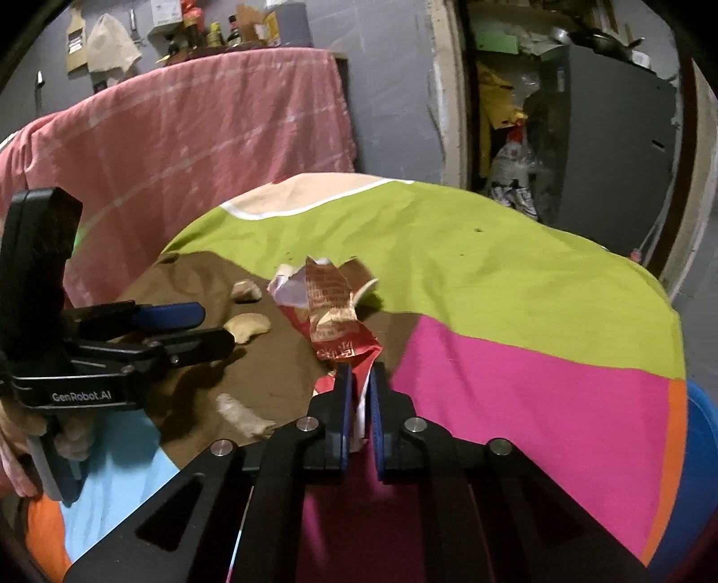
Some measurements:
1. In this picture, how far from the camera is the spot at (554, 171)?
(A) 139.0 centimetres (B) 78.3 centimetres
B
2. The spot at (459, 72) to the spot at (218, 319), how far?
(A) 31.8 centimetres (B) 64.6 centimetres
B
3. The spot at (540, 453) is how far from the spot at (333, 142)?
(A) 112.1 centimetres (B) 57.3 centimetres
B
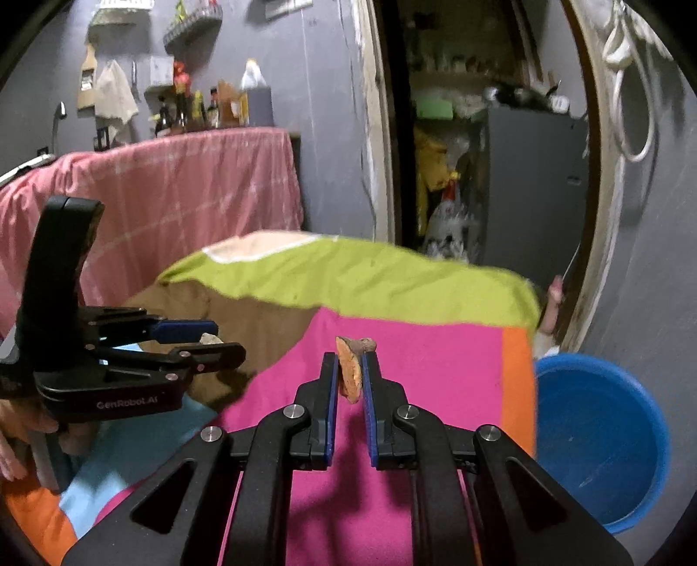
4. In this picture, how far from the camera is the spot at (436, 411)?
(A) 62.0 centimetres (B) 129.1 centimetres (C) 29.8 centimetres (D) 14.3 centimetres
D
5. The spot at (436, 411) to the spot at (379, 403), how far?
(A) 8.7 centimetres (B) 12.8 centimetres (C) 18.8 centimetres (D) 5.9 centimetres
A
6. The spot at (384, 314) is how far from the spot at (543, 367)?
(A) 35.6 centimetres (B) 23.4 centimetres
B
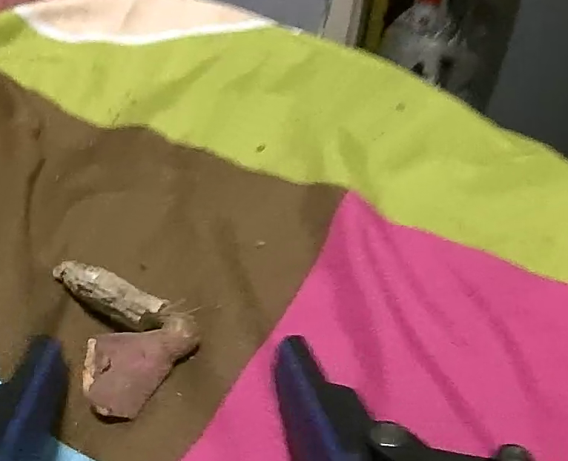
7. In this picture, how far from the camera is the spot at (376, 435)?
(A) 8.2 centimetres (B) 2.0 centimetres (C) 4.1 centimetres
A
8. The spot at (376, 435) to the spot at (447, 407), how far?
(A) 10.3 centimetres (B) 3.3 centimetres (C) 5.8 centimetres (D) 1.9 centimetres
C
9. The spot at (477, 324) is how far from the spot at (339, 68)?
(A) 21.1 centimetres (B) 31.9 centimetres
A
